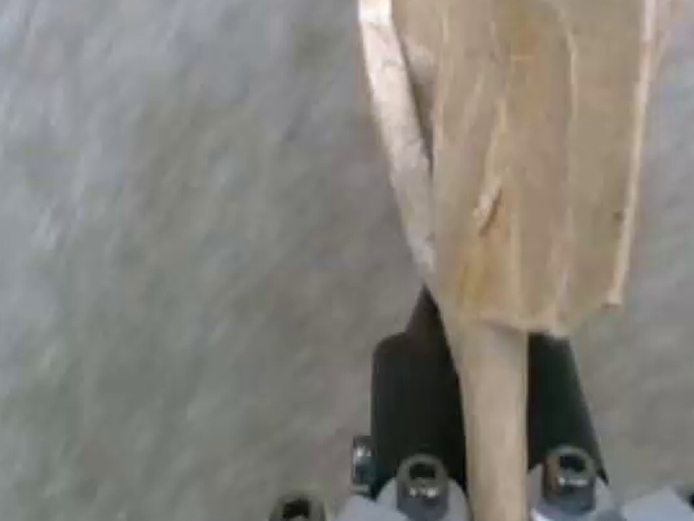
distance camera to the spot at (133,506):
17.3 centimeters
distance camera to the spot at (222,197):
19.3 centimeters
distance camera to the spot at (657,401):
16.6 centimeters
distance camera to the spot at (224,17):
20.7 centimeters
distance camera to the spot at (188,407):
17.8 centimeters
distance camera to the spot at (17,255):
19.4 centimeters
